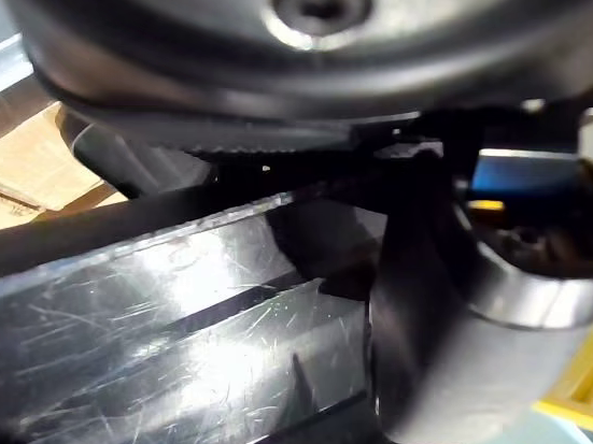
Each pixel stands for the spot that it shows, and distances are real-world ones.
Question: How long would a straight line from pixel (222, 39) to pixel (449, 292) be? A rough figure will do.
Answer: 6 centimetres.

Question: So how far is pixel (473, 390) from pixel (497, 424)? A rough figure will do.
Answer: 3 centimetres.

Question: Estimate the camera's range to pixel (497, 424). A rough figure will do.
Answer: 10 centimetres.

